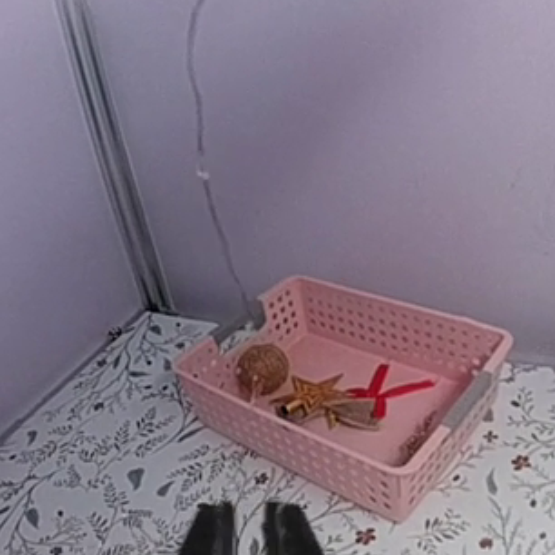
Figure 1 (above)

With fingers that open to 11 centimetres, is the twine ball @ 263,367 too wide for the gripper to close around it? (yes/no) no
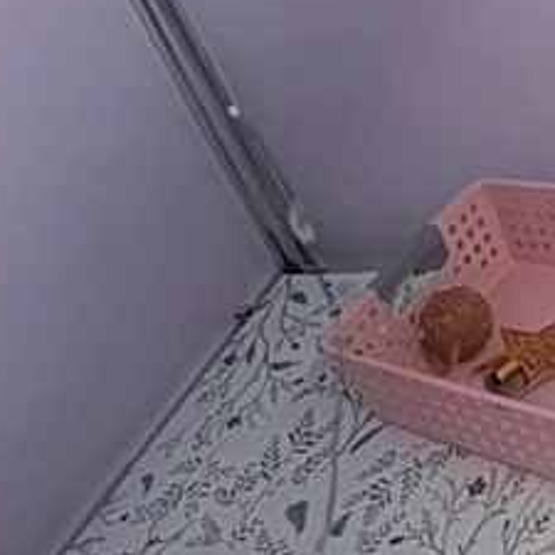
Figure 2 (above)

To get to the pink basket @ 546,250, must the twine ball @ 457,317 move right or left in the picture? right
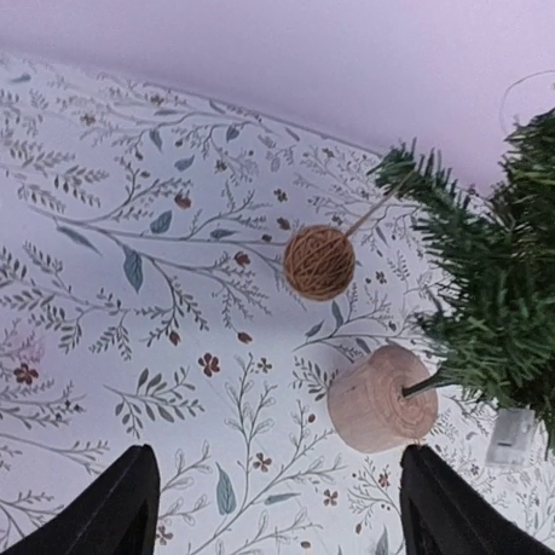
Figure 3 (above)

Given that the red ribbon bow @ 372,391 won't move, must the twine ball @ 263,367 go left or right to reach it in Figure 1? right
